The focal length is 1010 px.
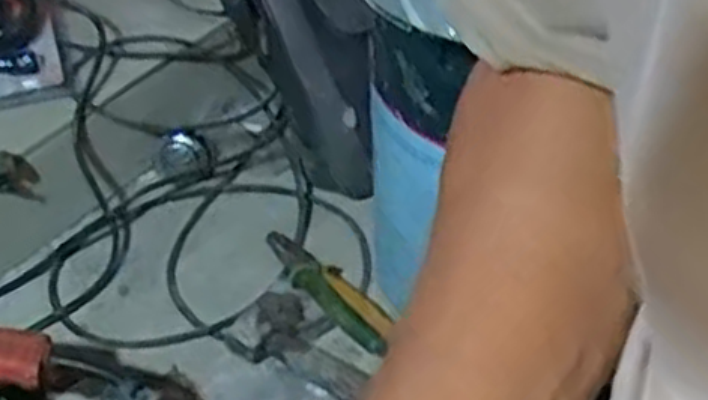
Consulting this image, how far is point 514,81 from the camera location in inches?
14.73

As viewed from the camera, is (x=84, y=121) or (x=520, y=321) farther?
(x=84, y=121)

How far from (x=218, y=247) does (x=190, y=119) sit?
0.526 ft

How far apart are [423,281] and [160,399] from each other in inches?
23.42

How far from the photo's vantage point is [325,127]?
105.4 centimetres

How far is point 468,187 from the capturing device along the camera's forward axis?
1.166 feet

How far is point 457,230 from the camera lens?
347 millimetres

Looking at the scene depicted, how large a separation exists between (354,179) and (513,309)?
76.0 cm

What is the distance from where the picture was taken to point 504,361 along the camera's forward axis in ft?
1.029

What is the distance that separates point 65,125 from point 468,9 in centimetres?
71.8

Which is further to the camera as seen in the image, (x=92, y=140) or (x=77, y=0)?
(x=77, y=0)

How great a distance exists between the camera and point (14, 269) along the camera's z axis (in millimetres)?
1009

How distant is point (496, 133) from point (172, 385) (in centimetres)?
60.5

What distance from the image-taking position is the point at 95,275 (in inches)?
39.14

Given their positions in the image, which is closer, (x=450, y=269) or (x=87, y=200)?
(x=450, y=269)

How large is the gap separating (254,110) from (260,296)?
0.856 ft

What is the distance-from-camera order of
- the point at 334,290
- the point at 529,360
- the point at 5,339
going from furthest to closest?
the point at 334,290
the point at 5,339
the point at 529,360

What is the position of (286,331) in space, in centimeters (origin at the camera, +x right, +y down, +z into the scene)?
(-6.2, 12.0, 92.3)

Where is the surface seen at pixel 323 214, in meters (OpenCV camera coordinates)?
(-0.033, 0.016, 1.104)

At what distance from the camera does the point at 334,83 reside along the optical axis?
1.047 meters

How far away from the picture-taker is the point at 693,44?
0.221m

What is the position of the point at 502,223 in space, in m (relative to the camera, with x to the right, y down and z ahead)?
(0.049, 0.008, 0.338)

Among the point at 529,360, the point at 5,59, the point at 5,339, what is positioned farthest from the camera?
the point at 5,59
